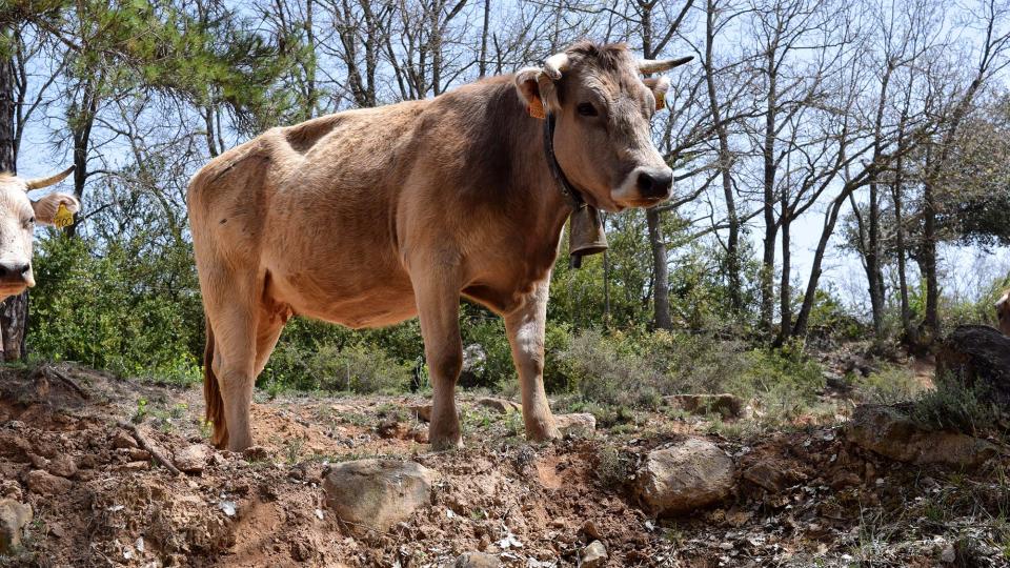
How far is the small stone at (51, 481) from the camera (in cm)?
491.0
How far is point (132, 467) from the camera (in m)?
5.172
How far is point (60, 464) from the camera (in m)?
5.066
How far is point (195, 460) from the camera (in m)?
5.297
